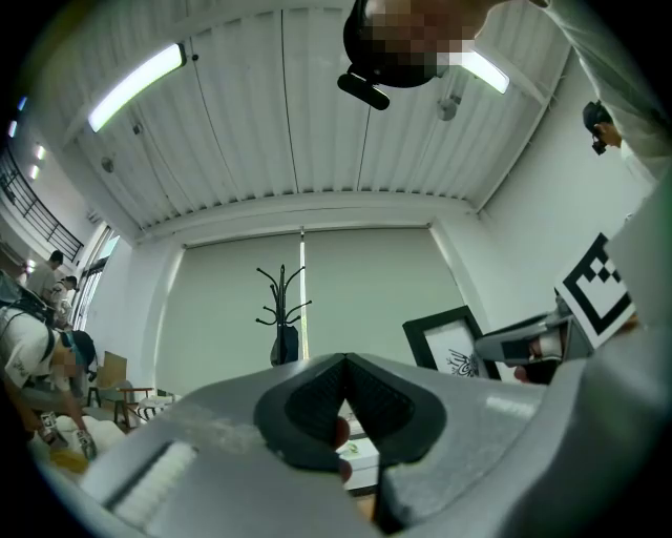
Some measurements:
From the viewpoint, the surface at x=302, y=169 is farther than the surface at x=342, y=143 by approximately 0.20 meters.
Relative to the camera, the surface at x=421, y=297 sits at a depth of 1.50 meters.
The distance of the surface at x=348, y=288 from the coat stand near x=280, y=305 is about 0.76 meters.
The range from the camera to the coat stand near x=280, y=305 is 0.89 meters.
Judging by eye, the surface at x=314, y=132 is 1.15 meters from the camera.
The surface at x=348, y=288 sits 1.51 meters from the camera.
The straight-line distance between the surface at x=342, y=143 and the surface at x=314, y=132 is 0.29 meters.
